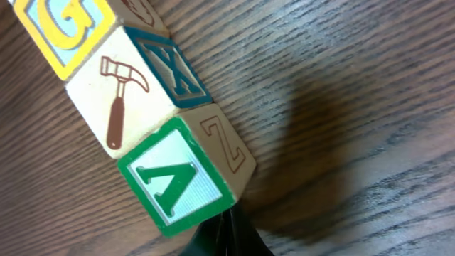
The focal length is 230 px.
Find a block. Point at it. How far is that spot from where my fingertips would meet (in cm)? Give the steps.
Where the fingertips would meet: at (225, 211), depth ≈ 9.5 cm
Block: at (187, 169), depth ≈ 6.6 cm
Forward = object depth - fingertip depth = 6.6 - 9.5 = -2.9 cm
Right of the fingertips ≈ -1.1 cm
Down from the fingertips ≈ -2.3 cm
Straight-line distance = √(forward² + right² + down²) = √((-2.9)² + (-1.1)² + (-2.3)²) = 3.9 cm
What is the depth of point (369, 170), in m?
0.080
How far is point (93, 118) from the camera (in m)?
0.072
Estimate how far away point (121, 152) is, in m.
0.071
